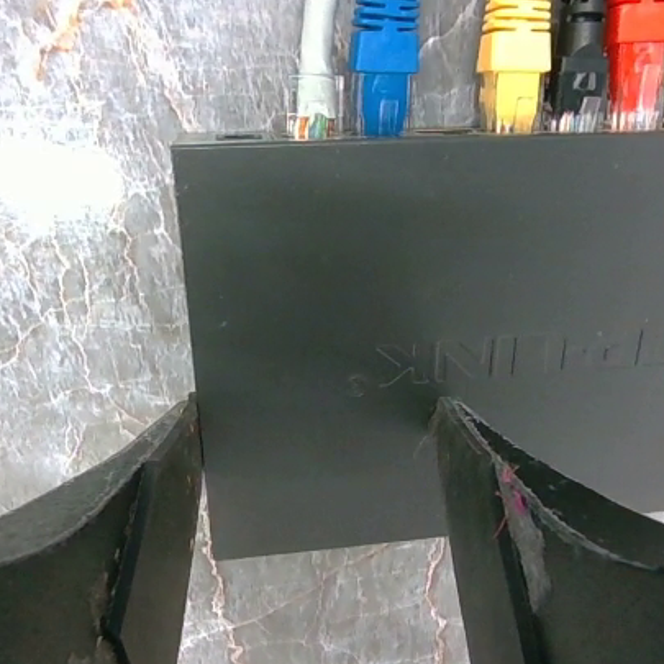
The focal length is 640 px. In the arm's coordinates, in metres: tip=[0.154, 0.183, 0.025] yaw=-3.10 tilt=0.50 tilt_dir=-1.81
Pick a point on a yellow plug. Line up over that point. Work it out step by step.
Yellow plug: at (515, 59)
Where the gripper would land: (321, 416)
Offset right in the image: about 0.042 m
Offset up in the image: about 0.078 m
Image right, in the arm's axes = (cos(yaw), sin(yaw)) = (cos(-3.10), sin(-3.10)) = (-0.999, -0.042)
Image up, in the arm's axes = (-sin(yaw), cos(yaw)) = (0.042, -0.999)
Move = offset right * image right + offset up * image up = 0.042 * (-0.999, -0.042) + 0.078 * (0.042, -0.999) = (-0.039, -0.080) m
Goal = tip + move = (0.154, 0.183) + (-0.039, -0.080) = (0.115, 0.103) m
Length of the move = sqrt((-0.039)^2 + (-0.080)^2) = 0.089 m
Lined up before the move (within 0.02 m)? 0.089 >= 0.02, so no
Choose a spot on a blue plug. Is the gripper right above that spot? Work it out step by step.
Blue plug: at (384, 48)
Where the gripper would land: (321, 416)
Offset right in the image: about 0.015 m
Offset up in the image: about 0.080 m
Image right, in the arm's axes = (cos(yaw), sin(yaw)) = (cos(-3.10), sin(-3.10)) = (-0.999, -0.042)
Image up, in the arm's axes = (-sin(yaw), cos(yaw)) = (0.042, -0.999)
Move = offset right * image right + offset up * image up = 0.015 * (-0.999, -0.042) + 0.080 * (0.042, -0.999) = (-0.012, -0.081) m
Goal = tip + move = (0.154, 0.183) + (-0.012, -0.081) = (0.142, 0.102) m
Length of the move = sqrt((-0.012)^2 + (-0.081)^2) = 0.082 m
Lined up (within 0.02 m)? 0.082 >= 0.02, so no
